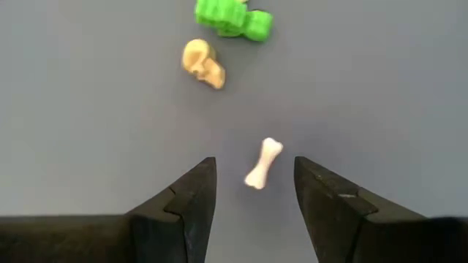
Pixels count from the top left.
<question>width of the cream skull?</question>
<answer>1.5 centimeters</answer>
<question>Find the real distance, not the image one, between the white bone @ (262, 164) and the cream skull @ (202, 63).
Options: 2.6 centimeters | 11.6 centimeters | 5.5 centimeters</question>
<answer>5.5 centimeters</answer>
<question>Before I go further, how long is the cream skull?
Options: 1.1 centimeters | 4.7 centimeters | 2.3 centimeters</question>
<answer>2.3 centimeters</answer>
